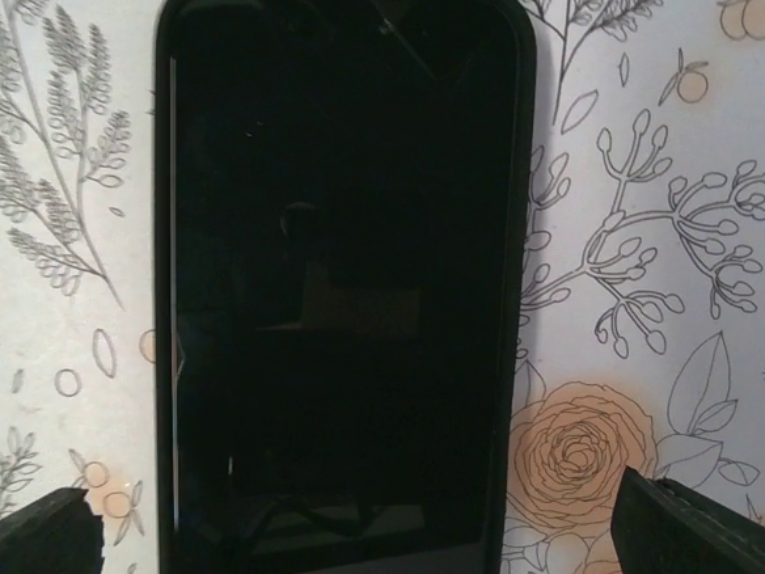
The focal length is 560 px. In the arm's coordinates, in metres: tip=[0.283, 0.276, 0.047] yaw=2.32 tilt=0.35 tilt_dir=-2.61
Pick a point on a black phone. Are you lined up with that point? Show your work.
Black phone: pixel (345, 105)
Going straight down, the gripper lands at: (359, 454)
Offset right in the image ≈ -0.002 m
Offset up in the image ≈ 0.074 m
Image right, in the arm's axes = (cos(yaw), sin(yaw)) = (cos(2.32), sin(2.32)) = (-0.681, 0.732)
Image up, in the arm's axes = (-sin(yaw), cos(yaw)) = (-0.732, -0.681)
Move = offset right * image right + offset up * image up = -0.002 * (-0.681, 0.732) + 0.074 * (-0.732, -0.681) = (-0.053, -0.052) m
Goal = tip + move = (0.283, 0.276) + (-0.053, -0.052) = (0.230, 0.224) m
Length of the move = sqrt((-0.053)^2 + (-0.052)^2) = 0.074 m
Lined up (within 0.02 m)? 0.074 >= 0.02, so no
